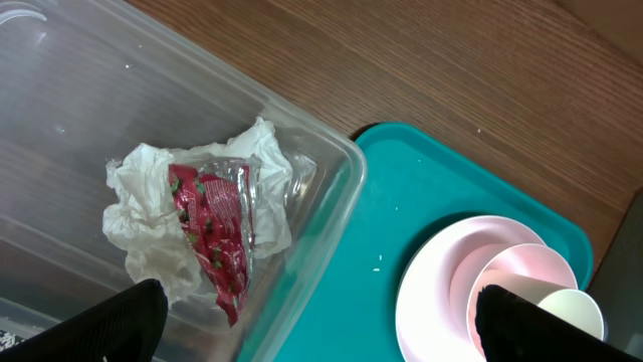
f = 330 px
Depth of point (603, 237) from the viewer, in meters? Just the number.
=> 0.373
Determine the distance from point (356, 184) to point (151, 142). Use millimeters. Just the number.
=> 186
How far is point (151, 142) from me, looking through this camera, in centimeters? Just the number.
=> 27.9
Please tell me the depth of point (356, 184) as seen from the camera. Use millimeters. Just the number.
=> 208
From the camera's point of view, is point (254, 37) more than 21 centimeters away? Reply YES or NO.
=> YES
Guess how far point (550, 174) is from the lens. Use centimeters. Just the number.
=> 35.7
